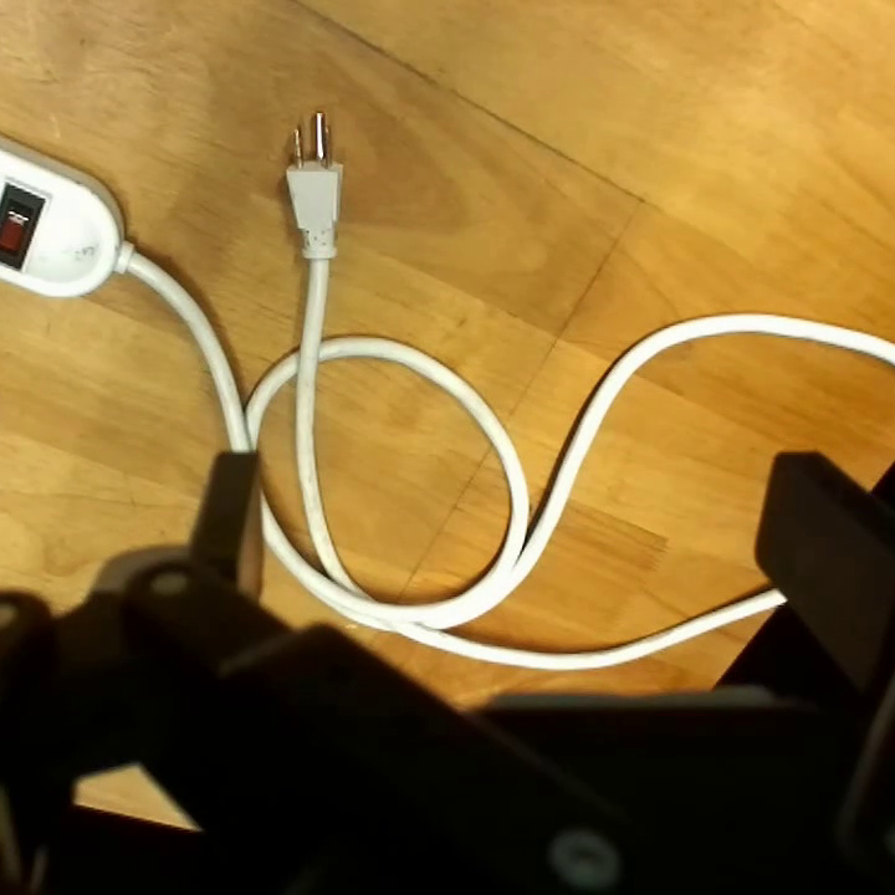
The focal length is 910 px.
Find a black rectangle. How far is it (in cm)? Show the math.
Position in the image: (18, 213)
Edges: (1, 262), (25, 191)
Apparent size = sqrt((25 - 1)^2 + (262 - 191)^2) = 75 px
Physical size ≈ 3.0 cm
Distance from the camera = focal length * physical size / apparent size = 910 * 3.0 / 75 = 36.4 cm
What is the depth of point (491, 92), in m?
0.394
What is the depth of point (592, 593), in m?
0.518
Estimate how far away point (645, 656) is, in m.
0.543
